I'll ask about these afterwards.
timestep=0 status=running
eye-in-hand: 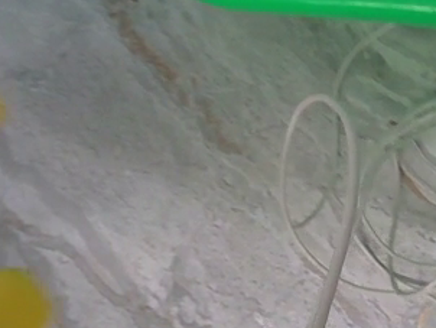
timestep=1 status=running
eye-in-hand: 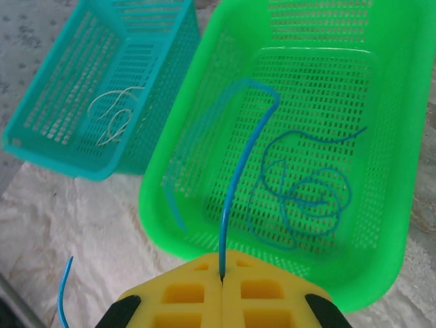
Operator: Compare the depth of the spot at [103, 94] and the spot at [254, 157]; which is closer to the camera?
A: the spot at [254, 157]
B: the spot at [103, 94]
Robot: A: the spot at [254, 157]
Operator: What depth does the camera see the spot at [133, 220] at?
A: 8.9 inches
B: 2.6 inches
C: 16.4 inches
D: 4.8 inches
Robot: C: 16.4 inches
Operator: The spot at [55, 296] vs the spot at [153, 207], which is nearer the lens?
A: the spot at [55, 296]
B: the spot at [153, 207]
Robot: B: the spot at [153, 207]
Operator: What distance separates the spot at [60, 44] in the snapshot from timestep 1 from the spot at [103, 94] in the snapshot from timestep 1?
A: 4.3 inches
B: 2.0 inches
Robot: A: 4.3 inches
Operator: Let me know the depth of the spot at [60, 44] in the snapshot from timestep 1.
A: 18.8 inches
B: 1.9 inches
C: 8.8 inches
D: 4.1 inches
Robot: A: 18.8 inches
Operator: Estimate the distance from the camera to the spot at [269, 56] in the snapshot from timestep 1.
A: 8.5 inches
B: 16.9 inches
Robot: B: 16.9 inches
